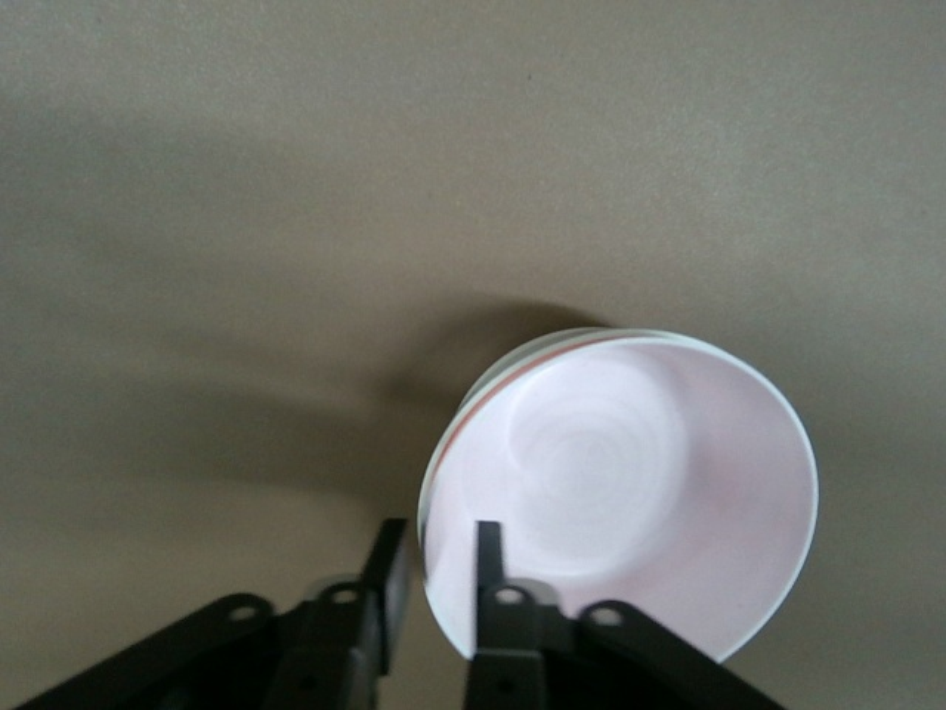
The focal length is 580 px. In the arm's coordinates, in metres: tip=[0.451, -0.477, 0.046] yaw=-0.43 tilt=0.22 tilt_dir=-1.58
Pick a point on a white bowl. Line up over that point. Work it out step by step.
White bowl: at (642, 466)
Spot straight below the gripper: (441, 576)
Gap right in the image ≈ 0.072 m
Gap up in the image ≈ 0.013 m
Image right, in the arm's axes = (cos(yaw), sin(yaw)) = (cos(-0.43), sin(-0.43)) = (0.909, -0.417)
Image up, in the arm's axes = (-sin(yaw), cos(yaw)) = (0.417, 0.909)
Move = gap right × image right + gap up × image up = 0.072 × (0.909, -0.417) + 0.013 × (0.417, 0.909) = (0.071, -0.018) m
New position = tip + move = (0.451, -0.477) + (0.071, -0.018) = (0.522, -0.495) m
Length of the move = √(0.071² + (-0.018)²) = 0.073 m
Already lined up (within 0.02 m)? 0.073 ≥ 0.02, so no
